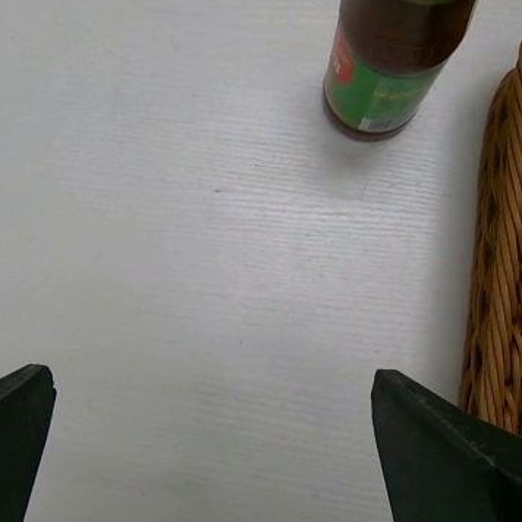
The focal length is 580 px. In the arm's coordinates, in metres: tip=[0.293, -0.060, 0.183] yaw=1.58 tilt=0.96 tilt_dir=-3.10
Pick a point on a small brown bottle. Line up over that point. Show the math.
Small brown bottle: at (405, 13)
Going straight down, the gripper lands at: (233, 368)
Error right in the picture ≈ 0.065 m
Error up in the picture ≈ 0.127 m
Picture right, in the arm's axes = (cos(yaw), sin(yaw)) = (cos(1.58), sin(1.58)) = (-0.009, 1.000)
Picture up, in the arm's axes = (-sin(yaw), cos(yaw)) = (-1.000, -0.009)
Move = error right × picture right + error up × picture up = 0.065 × (-0.009, 1.000) + 0.127 × (-1.000, -0.009) = (-0.128, 0.064) m
Target = tip + move = (0.293, -0.060) + (-0.128, 0.064) = (0.165, 0.004) m
Length of the move = √((-0.128)² + 0.064²) = 0.143 m
Lined up already (within 0.02 m)? 0.143 ≥ 0.02, so no
